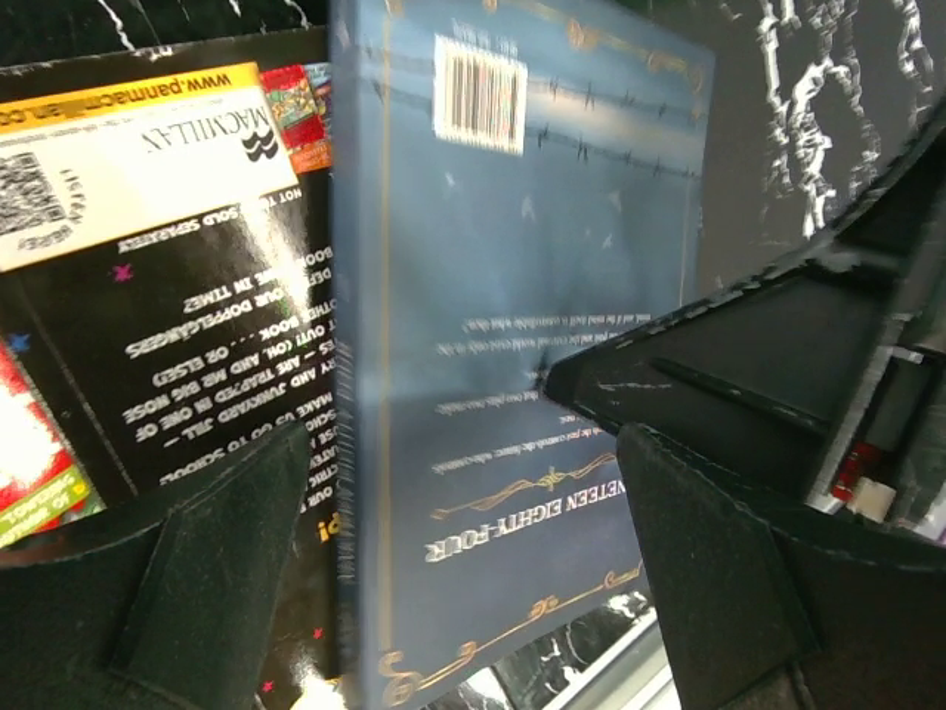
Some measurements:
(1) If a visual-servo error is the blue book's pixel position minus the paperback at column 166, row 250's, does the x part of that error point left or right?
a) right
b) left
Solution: a
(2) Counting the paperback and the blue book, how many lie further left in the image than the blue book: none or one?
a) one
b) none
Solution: a
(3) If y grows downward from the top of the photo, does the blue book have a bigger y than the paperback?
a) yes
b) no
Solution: b
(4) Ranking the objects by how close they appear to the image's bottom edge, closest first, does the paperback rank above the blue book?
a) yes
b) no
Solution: a
